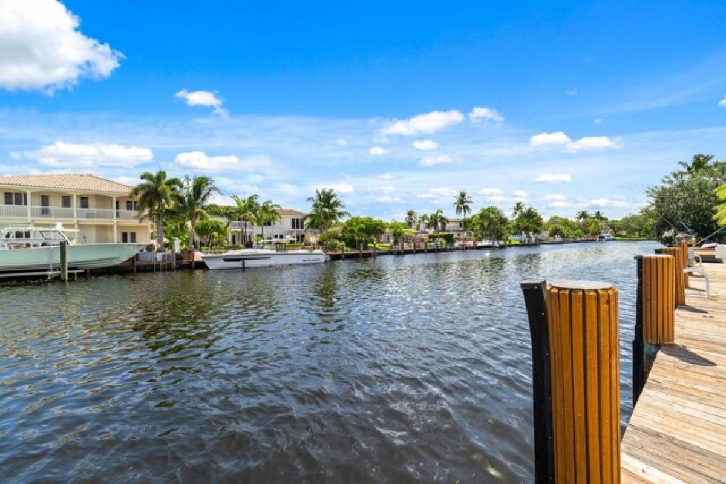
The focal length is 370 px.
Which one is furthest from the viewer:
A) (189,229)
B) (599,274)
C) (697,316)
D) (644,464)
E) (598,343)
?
(189,229)

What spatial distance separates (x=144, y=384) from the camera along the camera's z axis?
27.5 feet

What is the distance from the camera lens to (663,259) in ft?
19.7

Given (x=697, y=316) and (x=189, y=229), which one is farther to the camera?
(x=189, y=229)

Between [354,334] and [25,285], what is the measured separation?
28.0 meters

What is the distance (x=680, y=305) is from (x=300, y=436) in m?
9.10

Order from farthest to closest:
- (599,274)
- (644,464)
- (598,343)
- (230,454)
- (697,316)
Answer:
(599,274)
(697,316)
(230,454)
(644,464)
(598,343)

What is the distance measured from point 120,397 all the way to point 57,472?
8.27ft

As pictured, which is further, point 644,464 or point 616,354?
point 644,464

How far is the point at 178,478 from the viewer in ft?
16.7

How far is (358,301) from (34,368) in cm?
1256

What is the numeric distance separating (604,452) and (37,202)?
4831 centimetres

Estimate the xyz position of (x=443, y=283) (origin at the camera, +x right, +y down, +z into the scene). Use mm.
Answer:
(5706, 2950, 26234)

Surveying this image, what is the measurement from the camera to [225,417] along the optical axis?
6.73m

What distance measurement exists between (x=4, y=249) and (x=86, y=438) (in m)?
30.4

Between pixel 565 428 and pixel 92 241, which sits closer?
pixel 565 428

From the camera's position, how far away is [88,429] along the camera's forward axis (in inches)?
251

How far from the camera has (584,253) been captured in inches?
2559

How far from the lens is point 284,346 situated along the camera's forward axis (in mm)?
11086

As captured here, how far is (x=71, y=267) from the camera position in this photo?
30266mm

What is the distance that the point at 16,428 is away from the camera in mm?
6469

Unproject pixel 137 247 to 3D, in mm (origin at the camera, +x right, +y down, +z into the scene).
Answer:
(-20461, 466, 33375)

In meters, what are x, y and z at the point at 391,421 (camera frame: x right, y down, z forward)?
(0.50, 3.15, 6.46)
